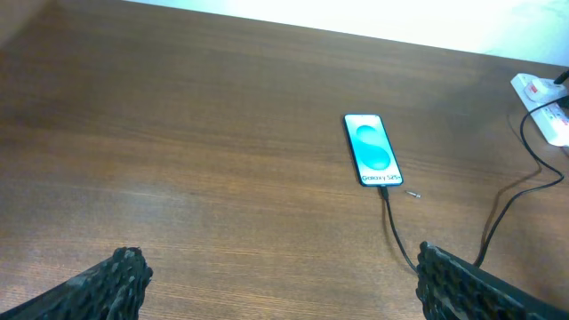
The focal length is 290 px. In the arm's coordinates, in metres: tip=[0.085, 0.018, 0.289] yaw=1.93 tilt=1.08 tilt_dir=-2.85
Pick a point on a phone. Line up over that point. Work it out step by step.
Phone: at (372, 151)
Spot straight below the gripper: below the picture
Gap right in the picture ≈ 0.193 m
Gap up in the picture ≈ 0.283 m
Picture right, in the arm's axes = (cos(yaw), sin(yaw)) = (cos(1.93), sin(1.93)) = (-0.352, 0.936)
Picture up, in the arm's axes = (-sin(yaw), cos(yaw)) = (-0.936, -0.352)
Move = gap right × picture right + gap up × picture up = 0.193 × (-0.352, 0.936) + 0.283 × (-0.936, -0.352) = (-0.333, 0.081) m
New position = tip + move = (0.085, 0.018) + (-0.333, 0.081) = (-0.248, 0.099) m
Distance to move = √((-0.333)² + 0.081²) = 0.343 m
Lined up before the move (within 0.02 m)? 0.343 ≥ 0.02, so no
